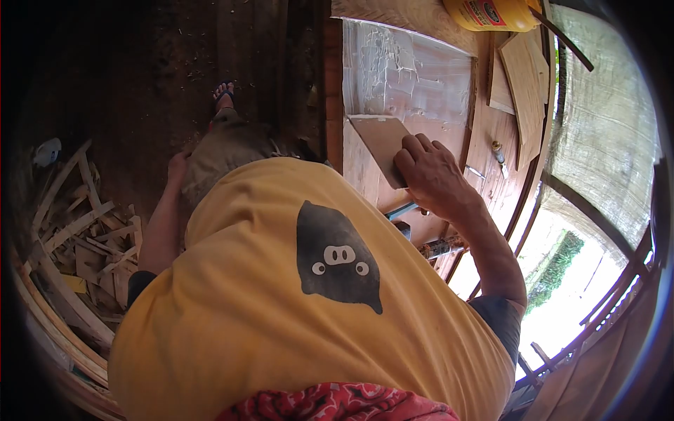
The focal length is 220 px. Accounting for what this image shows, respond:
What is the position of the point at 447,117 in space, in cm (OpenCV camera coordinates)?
(28.2, -24.2, 46.9)

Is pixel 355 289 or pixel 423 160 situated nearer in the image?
pixel 355 289

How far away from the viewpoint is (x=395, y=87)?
0.389 meters

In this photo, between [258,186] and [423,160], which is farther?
[423,160]

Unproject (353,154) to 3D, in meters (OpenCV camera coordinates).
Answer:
(0.031, -0.118, 0.437)

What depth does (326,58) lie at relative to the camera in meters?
0.341

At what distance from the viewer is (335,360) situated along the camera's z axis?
108 millimetres

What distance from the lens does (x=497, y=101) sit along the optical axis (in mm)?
450

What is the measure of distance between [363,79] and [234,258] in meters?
0.378

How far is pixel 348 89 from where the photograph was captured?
14.20 inches

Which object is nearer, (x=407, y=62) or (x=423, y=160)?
(x=423, y=160)

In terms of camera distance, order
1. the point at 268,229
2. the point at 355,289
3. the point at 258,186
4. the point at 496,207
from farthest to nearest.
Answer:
the point at 496,207, the point at 258,186, the point at 268,229, the point at 355,289

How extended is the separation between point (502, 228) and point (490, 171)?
477 mm

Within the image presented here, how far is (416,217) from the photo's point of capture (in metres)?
0.608

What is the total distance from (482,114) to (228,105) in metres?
1.089

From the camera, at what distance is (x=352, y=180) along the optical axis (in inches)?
18.39

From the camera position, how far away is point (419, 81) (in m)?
0.394

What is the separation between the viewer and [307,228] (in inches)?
7.59

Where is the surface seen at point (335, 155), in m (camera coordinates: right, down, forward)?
(-0.005, -0.114, 0.434)

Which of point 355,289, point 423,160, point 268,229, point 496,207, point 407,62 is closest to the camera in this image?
point 355,289

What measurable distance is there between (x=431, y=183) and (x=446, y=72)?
13.83 inches

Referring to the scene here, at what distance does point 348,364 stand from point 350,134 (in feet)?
1.288

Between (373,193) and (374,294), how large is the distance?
14.34 inches
